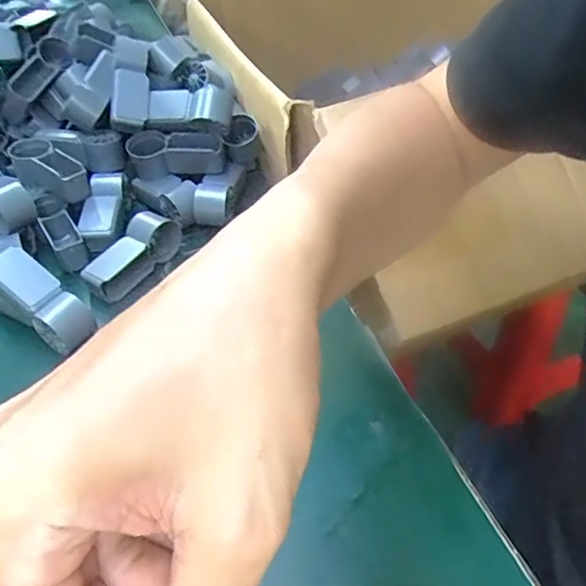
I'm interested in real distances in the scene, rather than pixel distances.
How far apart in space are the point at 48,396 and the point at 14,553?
0.116 feet

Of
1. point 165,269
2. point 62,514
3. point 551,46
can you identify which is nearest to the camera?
point 62,514

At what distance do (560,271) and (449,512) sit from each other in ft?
0.953

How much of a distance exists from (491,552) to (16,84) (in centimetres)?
61.8

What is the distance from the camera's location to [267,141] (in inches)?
22.64

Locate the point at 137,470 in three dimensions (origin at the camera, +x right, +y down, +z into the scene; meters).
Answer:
(-0.036, 0.042, 0.134)

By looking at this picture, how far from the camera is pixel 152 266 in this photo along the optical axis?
0.510 metres

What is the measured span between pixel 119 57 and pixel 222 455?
1.805 feet

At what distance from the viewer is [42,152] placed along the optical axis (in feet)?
1.947

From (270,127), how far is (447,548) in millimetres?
397

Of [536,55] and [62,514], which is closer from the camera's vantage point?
[62,514]

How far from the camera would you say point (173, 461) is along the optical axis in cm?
13.6

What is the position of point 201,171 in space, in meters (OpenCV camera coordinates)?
(-0.093, -0.122, 0.576)

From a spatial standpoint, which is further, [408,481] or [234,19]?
[234,19]

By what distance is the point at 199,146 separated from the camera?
0.561 metres

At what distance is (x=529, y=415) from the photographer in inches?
14.22

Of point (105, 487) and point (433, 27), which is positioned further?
point (433, 27)

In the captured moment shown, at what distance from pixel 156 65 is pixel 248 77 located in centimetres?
10.0

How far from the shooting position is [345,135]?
1.033ft

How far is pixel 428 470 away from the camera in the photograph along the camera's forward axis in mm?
359

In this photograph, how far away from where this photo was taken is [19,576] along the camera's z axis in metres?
0.127

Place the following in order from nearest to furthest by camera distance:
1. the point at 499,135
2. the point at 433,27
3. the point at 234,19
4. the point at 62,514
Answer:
the point at 62,514
the point at 499,135
the point at 234,19
the point at 433,27

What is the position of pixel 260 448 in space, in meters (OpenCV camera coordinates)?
(-0.008, 0.038, 0.141)
